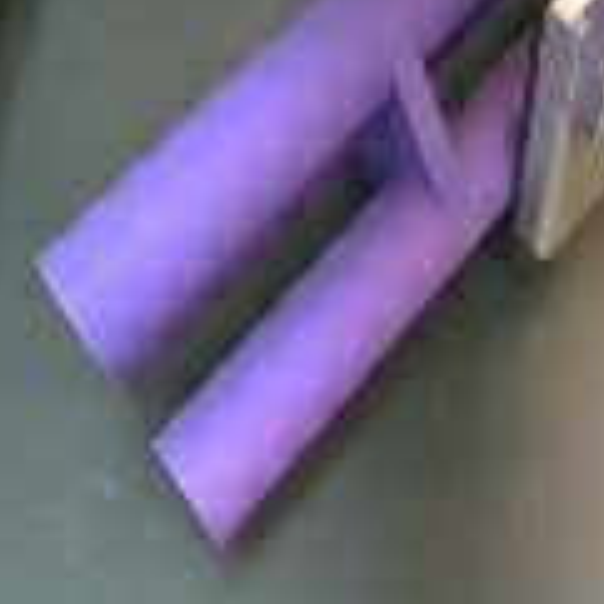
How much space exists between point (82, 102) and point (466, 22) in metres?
0.091

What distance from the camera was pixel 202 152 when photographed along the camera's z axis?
0.116 metres

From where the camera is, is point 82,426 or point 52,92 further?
point 52,92

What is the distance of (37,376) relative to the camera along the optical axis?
152mm

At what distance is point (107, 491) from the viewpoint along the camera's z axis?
14.1cm

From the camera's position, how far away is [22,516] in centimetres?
14.1

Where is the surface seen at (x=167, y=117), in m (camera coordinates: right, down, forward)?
(-0.029, -0.030, 0.176)

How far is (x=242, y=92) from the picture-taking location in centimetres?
11.8

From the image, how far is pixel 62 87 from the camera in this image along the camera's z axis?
18.3 cm

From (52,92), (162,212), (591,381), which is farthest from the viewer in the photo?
(52,92)

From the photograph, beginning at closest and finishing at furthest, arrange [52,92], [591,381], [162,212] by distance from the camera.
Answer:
[162,212] → [591,381] → [52,92]

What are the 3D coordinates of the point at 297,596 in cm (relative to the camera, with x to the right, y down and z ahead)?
(0.0, 3.6, 12.9)

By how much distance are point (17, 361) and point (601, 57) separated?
0.112m

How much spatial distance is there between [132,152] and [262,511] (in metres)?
0.069

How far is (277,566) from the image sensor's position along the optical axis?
0.131 m

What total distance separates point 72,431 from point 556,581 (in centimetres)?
8.7

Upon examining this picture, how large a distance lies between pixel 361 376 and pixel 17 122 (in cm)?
9.3

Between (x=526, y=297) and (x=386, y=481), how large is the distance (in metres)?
0.038

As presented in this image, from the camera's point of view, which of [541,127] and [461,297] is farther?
[461,297]

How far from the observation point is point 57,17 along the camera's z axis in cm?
19.3

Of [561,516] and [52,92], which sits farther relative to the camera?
[52,92]

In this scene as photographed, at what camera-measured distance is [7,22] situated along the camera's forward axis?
194 millimetres

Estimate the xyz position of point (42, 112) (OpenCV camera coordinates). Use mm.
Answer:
(-57, -32, 180)
